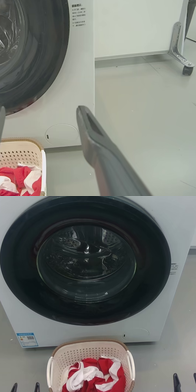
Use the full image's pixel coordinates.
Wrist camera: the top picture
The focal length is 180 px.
| line length the surface at [177, 120] to the surface at [150, 0] | 65cm |
| depth at the basket at [19, 154] | 52cm |
| the surface at [163, 32] farther than the surface at [191, 92] by | 20cm |
| the surface at [182, 87] distance from lens | 101cm |
| the surface at [150, 0] or the surface at [127, 146] in front | the surface at [127, 146] |
